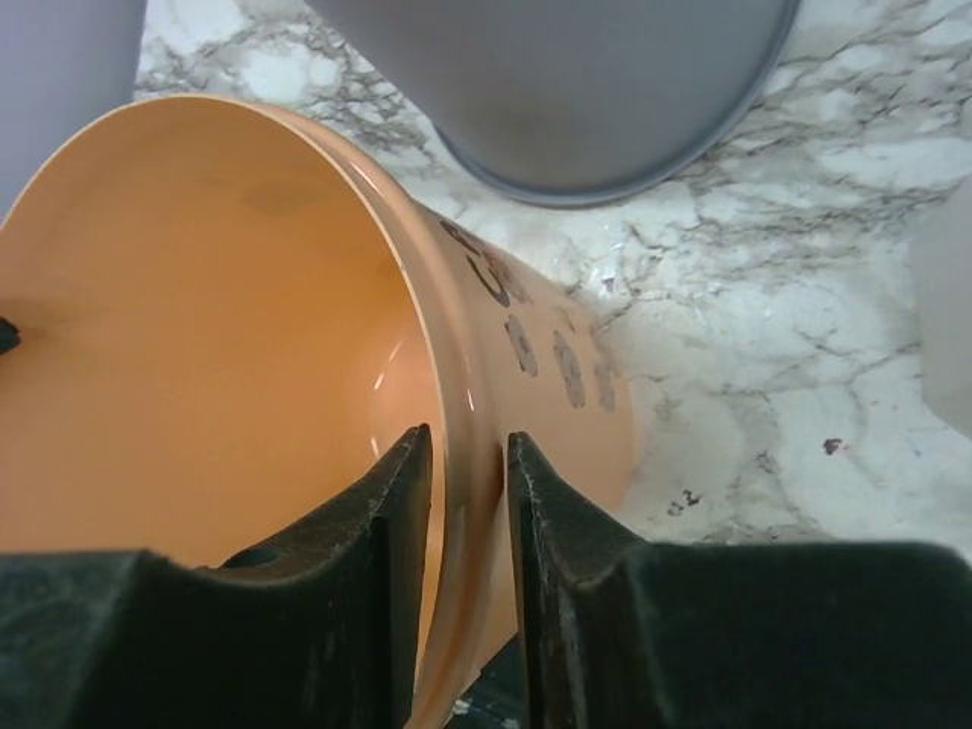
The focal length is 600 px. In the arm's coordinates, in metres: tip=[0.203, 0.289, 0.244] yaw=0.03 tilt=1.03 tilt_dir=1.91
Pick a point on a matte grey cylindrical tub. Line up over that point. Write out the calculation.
Matte grey cylindrical tub: at (568, 102)
Spot straight below the gripper: (467, 446)
Gap right in the image ~ -0.013 m (measured parallel to the ground, though from here the point appears right of the landing spot)
Gap up in the image ~ 0.155 m
Image right, in the arm's axes = (cos(yaw), sin(yaw)) = (cos(0.03), sin(0.03)) = (1.000, 0.030)
Image up, in the arm's axes = (-sin(yaw), cos(yaw)) = (-0.030, 1.000)
Move = gap right * image right + gap up * image up = -0.013 * (1.000, 0.030) + 0.155 * (-0.030, 1.000) = (-0.018, 0.155) m
New position = tip + move = (0.203, 0.289) + (-0.018, 0.155) = (0.185, 0.444) m
Length of the move = sqrt((-0.018)**2 + 0.155**2) = 0.156 m
Already lined up (within 0.02 m)? 0.156 >= 0.02, so no
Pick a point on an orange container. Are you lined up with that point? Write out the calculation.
Orange container: at (240, 310)
Spot straight below the gripper: (467, 446)
Gap right in the image ~ -0.161 m
Gap up in the image ~ 0.062 m
Image right, in the arm's axes = (cos(yaw), sin(yaw)) = (cos(0.03), sin(0.03)) = (1.000, 0.030)
Image up, in the arm's axes = (-sin(yaw), cos(yaw)) = (-0.030, 1.000)
Move = gap right * image right + gap up * image up = -0.161 * (1.000, 0.030) + 0.062 * (-0.030, 1.000) = (-0.163, 0.057) m
New position = tip + move = (0.203, 0.289) + (-0.163, 0.057) = (0.040, 0.346) m
Length of the move = sqrt((-0.163)**2 + 0.057**2) = 0.173 m
Lined up (within 0.02 m)? 0.173 >= 0.02, so no
